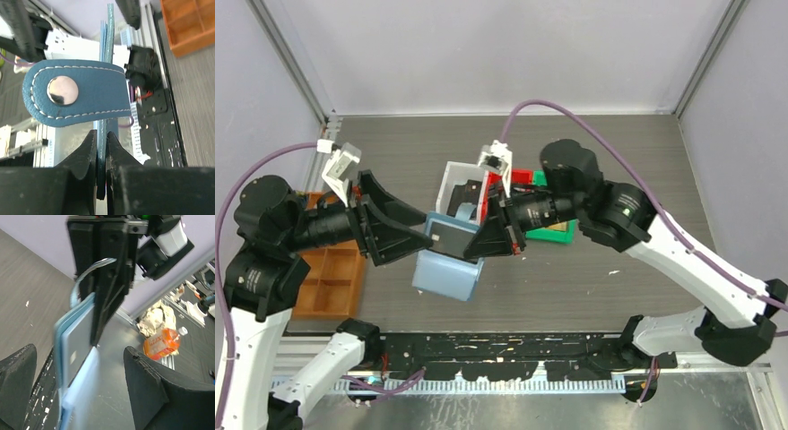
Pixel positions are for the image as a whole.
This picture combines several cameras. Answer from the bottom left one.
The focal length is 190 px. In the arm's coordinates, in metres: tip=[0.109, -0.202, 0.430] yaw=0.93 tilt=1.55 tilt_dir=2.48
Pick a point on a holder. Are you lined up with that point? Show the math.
Holder: pixel (75, 349)
Spot straight below the gripper: (73, 351)
Error right in the image ≈ 0.005 m
Error up in the image ≈ 0.006 m
Image right, in the arm's axes = (cos(yaw), sin(yaw)) = (cos(0.93), sin(0.93)) = (0.598, 0.802)
Image up, in the arm's axes = (-sin(yaw), cos(yaw)) = (-0.802, 0.598)
Move = error right × image right + error up × image up = 0.005 × (0.598, 0.802) + 0.006 × (-0.802, 0.598) = (-0.002, 0.008) m
Target = tip + move = (0.109, -0.202) + (-0.002, 0.008) = (0.107, -0.194) m
Length of the move = √((-0.002)² + 0.008²) = 0.008 m
Lined up (within 0.02 m)? 0.008 < 0.02, so yes
